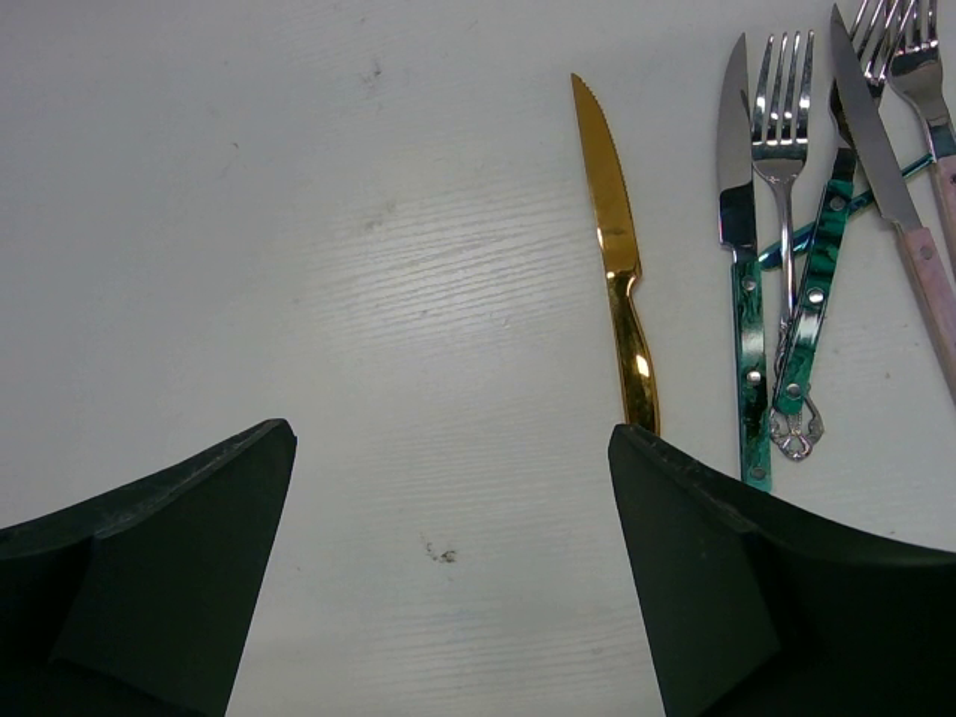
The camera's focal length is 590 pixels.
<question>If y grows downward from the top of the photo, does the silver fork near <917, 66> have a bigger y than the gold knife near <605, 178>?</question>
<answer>no</answer>
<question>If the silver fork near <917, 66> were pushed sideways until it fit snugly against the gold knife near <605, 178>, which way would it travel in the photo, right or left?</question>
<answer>left</answer>
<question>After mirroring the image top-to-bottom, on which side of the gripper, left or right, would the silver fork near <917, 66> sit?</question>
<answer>right</answer>
